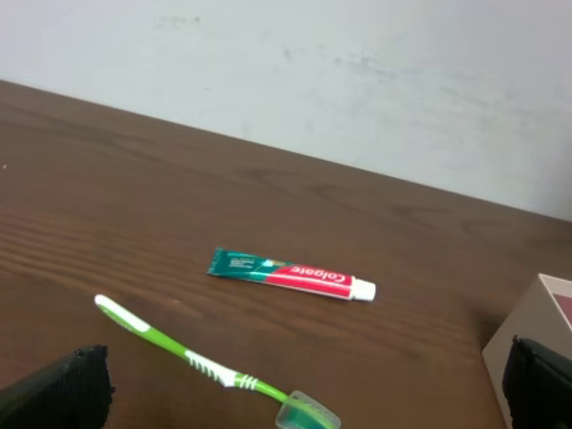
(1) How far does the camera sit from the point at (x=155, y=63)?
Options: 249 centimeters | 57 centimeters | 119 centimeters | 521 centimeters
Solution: 57 centimeters
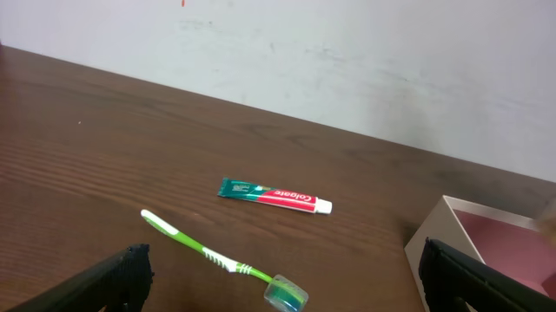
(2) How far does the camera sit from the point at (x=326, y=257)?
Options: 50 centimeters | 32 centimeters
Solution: 32 centimeters
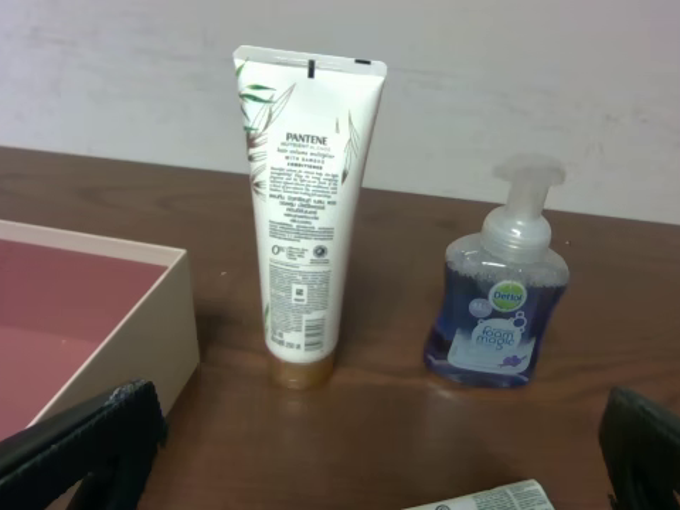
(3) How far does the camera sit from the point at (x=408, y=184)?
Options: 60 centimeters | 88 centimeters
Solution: 60 centimeters
